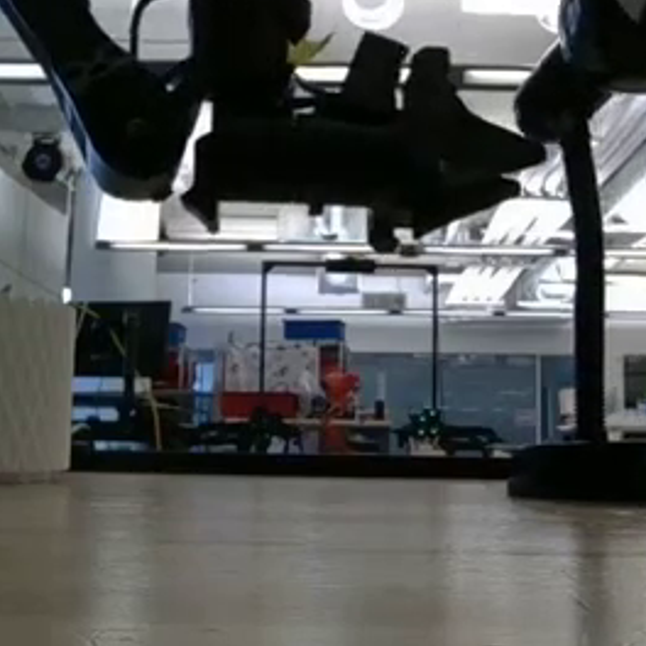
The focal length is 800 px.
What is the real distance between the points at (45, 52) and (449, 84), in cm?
23.0
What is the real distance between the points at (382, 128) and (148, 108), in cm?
14.0
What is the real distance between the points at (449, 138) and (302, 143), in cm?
10.1
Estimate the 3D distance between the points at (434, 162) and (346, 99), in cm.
8.6
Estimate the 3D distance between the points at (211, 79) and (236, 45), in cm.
2.5
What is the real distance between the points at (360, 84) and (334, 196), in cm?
7.2
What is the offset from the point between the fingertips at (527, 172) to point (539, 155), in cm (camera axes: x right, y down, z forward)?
0.2, -0.4, -2.7
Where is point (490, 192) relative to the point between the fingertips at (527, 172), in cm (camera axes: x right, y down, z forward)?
-2.1, 0.9, 1.9
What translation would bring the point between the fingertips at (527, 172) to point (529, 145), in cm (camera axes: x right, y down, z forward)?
-0.4, -1.0, -2.9
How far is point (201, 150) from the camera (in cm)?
48.1
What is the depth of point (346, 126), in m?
0.489
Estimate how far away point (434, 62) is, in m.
0.429
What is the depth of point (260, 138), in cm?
47.7
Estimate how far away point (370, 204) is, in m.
0.505
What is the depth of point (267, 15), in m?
0.487
